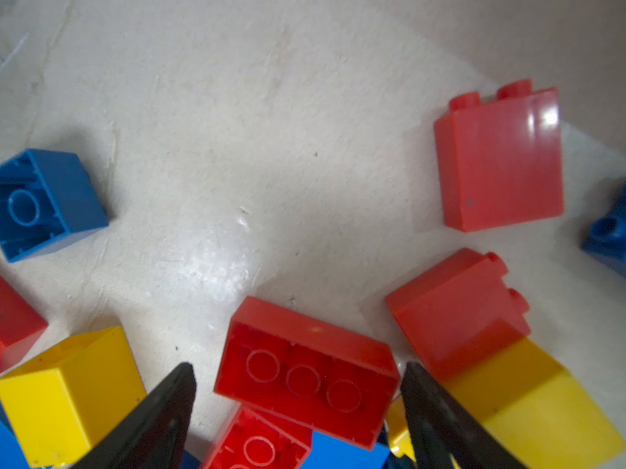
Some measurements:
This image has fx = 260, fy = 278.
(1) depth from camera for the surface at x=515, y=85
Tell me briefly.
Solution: The depth is 3.5 in.
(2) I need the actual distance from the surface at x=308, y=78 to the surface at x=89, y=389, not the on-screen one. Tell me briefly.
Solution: 5.9 in
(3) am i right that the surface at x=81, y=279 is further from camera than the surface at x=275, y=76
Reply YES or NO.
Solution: YES.
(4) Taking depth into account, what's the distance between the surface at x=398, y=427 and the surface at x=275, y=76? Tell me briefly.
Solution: Somewhere around 5.7 in.
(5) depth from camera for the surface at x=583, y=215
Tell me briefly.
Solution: Looks like 4.2 in.
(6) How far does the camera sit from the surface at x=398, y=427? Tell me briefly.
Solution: 4.5 in.
